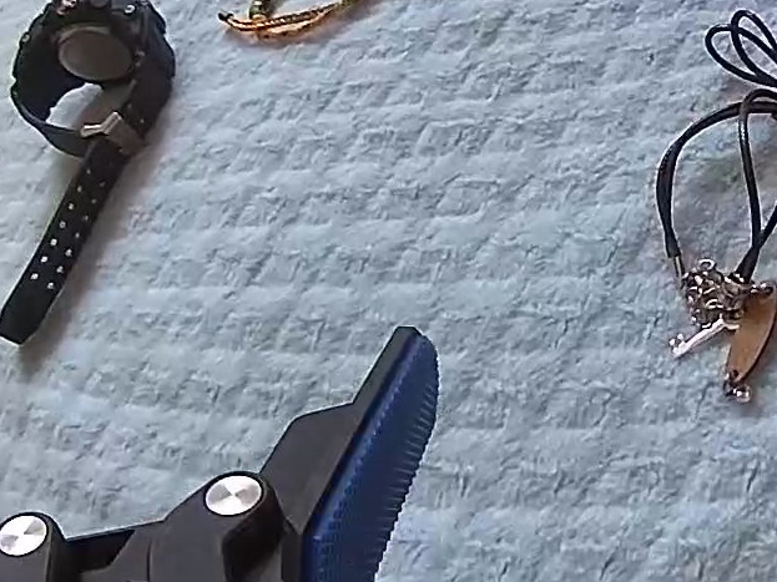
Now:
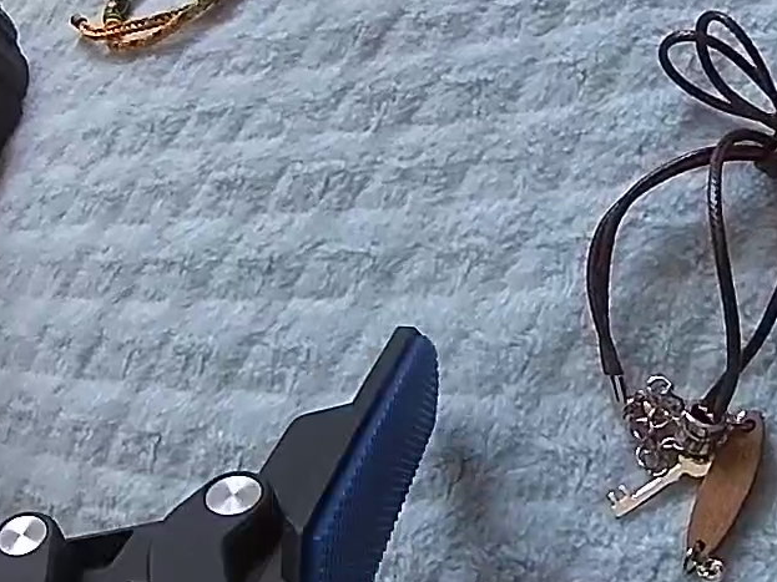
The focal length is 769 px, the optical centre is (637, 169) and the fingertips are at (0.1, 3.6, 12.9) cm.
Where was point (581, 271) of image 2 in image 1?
[651, 190]
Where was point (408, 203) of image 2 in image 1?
[523, 148]
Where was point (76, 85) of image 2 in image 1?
[228, 66]
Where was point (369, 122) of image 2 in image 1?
[490, 92]
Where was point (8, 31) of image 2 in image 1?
[159, 23]
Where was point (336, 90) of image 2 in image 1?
[462, 69]
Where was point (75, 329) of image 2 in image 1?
[244, 249]
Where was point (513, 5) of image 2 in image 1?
[596, 8]
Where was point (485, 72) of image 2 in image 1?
[578, 56]
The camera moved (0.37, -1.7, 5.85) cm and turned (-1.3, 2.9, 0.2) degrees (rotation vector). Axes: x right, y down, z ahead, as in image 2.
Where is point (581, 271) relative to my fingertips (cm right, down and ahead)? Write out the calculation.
Same point in image 1: (651, 190)
Lens distortion: small
Corrected for the turn = (651, 190) rotated by (1.3, -2.9, -0.2) degrees = (612, 173)
Disparity in y = 173 - 271 = -98 px
Pixels from centre = 173 - 169 = 4 px
Depth = (focal length · move down - pixels from centre · move ahead) / disparity = (769 · (-1.7) - 4 · 5.85) / (-98) = (-1307.3 - 23.4) / (-98) = -1330.7 / (-98) = 13.6 cm
Right of the camera = (x - centre x) · depth / focal length = (581 - 637) · 13.6 / 769 = -1.0 cm
Down from the camera = (y - centre y) · depth / focal length = (271 - 169) · 13.6 / 769 = 1.8 cm
From the fingertips = (right, down, depth) - fingertips = (-1.0, 1.8, 13.6) - (0.1, 3.6, 12.9) = (-1.1, -1.8, 0.7) cm
Between the fingers? maybe
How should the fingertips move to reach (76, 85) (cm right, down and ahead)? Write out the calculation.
Same point in image 1: (228, 66)
Lens distortion: too large to triangulate
Estimated depth ≈ 17.4 cm
Right of the camera ≈ -15.9 cm
Down from the camera ≈ -2.4 cm
From the fingertips = (right, down, depth) - fingertips = (-15.9, -2.4, 17.4) - (0.1, 3.6, 12.9) = (-16.0, -6.0, 4.5) cm
Between the fingers? no
